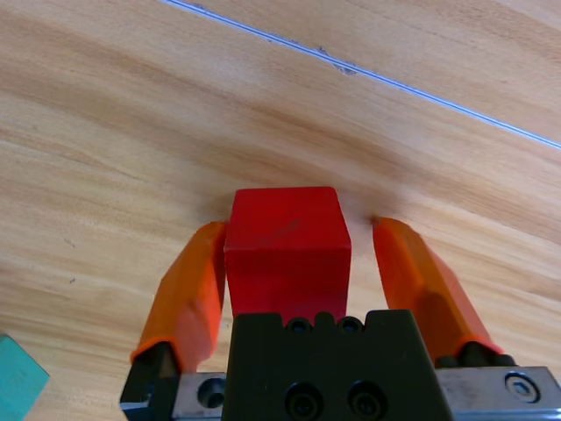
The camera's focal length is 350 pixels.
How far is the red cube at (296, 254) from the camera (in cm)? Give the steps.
Actual span ≈ 3.8 cm
Opposite edges: (224, 257), (350, 253)
Span in pixels = √((350 − 224)² + (257 − 253)²) = 126 px
Depth = focal length × actual span / span in pixels = 350 × 3.8 / 126 = 10.6 cm
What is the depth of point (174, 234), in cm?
15.2
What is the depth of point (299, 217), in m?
0.12
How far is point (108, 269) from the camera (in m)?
0.16
